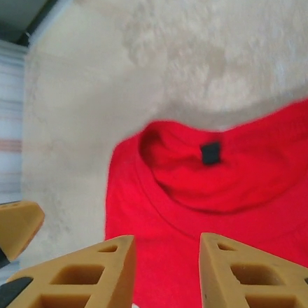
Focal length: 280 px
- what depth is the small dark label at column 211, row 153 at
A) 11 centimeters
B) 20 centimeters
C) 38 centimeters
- B
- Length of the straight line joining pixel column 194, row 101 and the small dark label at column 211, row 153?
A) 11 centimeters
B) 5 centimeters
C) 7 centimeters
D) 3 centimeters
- C
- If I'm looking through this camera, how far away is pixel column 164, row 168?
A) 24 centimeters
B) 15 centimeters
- A
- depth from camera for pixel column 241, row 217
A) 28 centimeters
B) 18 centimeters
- B
